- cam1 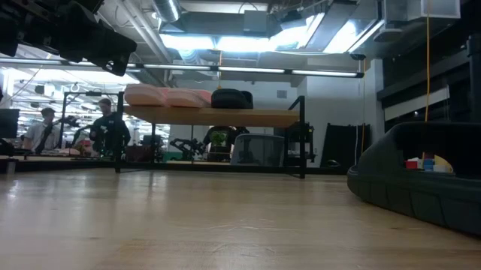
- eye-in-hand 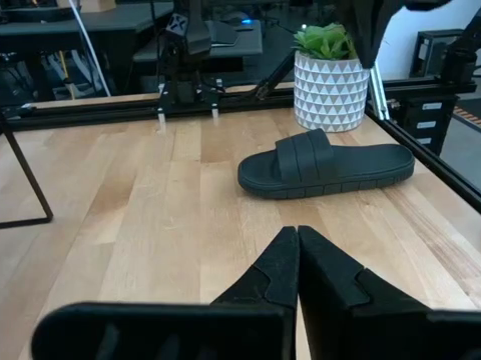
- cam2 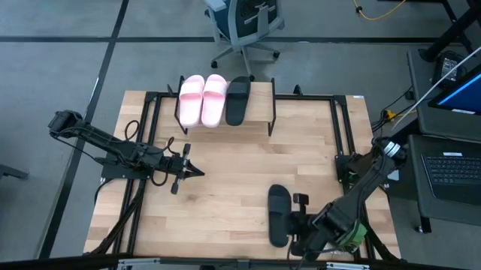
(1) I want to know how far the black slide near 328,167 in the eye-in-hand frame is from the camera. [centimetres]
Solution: 39.9
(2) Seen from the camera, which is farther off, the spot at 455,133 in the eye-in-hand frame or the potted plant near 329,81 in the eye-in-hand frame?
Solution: spot at 455,133 in the eye-in-hand frame
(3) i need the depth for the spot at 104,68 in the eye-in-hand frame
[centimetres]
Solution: 100.7
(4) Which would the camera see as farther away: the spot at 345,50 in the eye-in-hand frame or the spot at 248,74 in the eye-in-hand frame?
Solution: spot at 248,74 in the eye-in-hand frame
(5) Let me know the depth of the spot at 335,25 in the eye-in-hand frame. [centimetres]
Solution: 57.2
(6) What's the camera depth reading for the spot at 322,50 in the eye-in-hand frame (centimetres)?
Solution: 55.3
